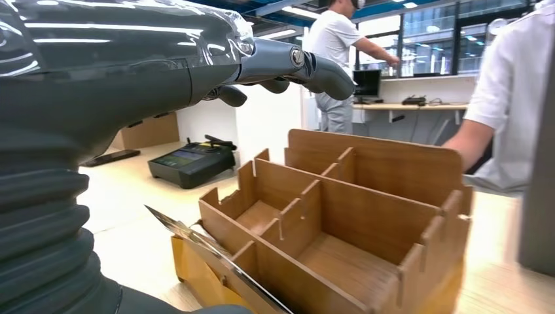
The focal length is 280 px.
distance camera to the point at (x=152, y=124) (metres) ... 1.119
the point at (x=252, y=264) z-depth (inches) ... 8.1
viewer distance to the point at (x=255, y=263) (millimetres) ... 207
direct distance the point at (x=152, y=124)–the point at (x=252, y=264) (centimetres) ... 105.5
